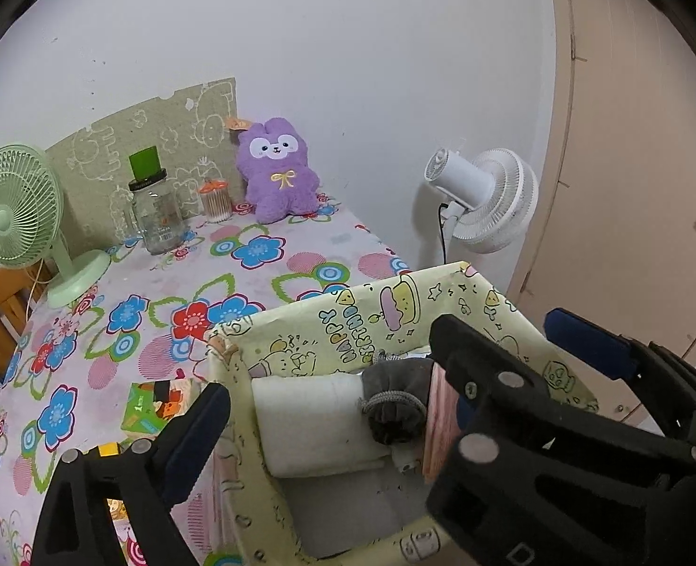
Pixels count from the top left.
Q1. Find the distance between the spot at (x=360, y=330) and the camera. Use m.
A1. approx. 0.209 m

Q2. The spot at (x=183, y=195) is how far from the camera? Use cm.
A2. approx. 53.7 cm

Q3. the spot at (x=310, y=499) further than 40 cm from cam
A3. no

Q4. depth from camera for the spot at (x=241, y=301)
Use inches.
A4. approx. 13.3 in

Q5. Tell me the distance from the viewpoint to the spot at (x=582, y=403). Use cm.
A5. approx. 12.0 cm

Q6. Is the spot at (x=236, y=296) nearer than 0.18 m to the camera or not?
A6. no

